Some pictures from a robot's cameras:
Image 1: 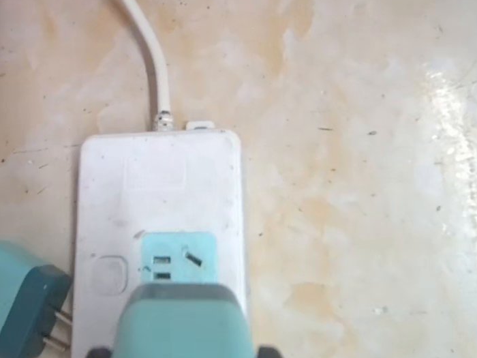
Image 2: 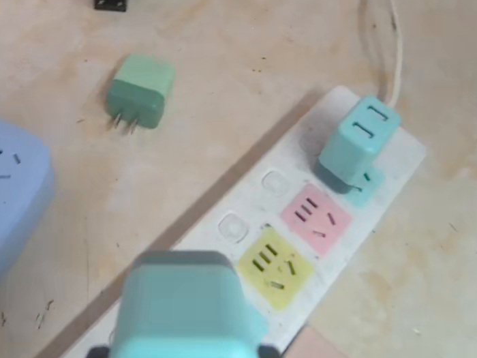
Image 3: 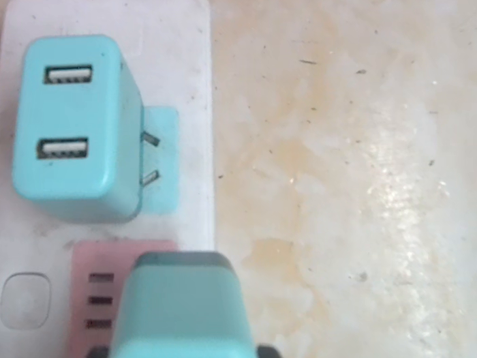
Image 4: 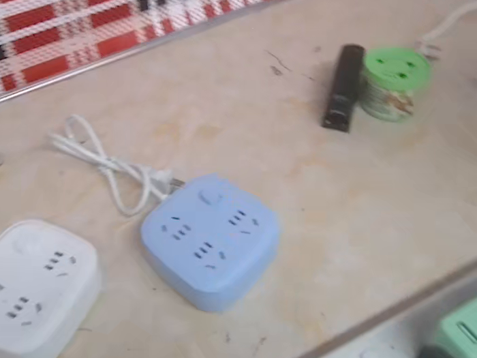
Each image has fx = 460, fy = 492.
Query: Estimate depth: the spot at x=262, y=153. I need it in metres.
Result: approximately 0.50 m
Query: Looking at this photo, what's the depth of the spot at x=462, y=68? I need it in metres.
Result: approximately 0.60 m
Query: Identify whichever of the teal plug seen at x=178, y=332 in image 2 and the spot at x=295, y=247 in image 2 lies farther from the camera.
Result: the spot at x=295, y=247 in image 2
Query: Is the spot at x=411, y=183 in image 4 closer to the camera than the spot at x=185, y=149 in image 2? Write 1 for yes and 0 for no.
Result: 0
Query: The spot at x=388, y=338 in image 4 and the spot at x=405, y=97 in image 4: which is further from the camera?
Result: the spot at x=405, y=97 in image 4
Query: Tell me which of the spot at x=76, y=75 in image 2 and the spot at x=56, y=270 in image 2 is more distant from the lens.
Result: the spot at x=76, y=75 in image 2
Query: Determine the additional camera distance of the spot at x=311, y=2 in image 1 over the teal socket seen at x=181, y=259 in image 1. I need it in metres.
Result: approximately 0.04 m
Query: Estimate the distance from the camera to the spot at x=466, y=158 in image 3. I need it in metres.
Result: approximately 0.19 m
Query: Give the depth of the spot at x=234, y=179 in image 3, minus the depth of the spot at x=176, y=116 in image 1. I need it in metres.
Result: -0.06 m
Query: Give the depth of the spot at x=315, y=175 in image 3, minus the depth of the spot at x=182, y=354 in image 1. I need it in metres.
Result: 0.11 m
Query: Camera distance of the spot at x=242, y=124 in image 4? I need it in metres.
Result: approximately 0.53 m
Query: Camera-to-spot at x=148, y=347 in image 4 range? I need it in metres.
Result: approximately 0.36 m
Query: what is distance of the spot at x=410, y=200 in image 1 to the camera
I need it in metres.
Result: approximately 0.23 m
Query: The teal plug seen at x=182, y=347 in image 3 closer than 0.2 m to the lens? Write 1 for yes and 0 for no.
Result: 1
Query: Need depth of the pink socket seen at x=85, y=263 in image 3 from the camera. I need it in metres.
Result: approximately 0.15 m
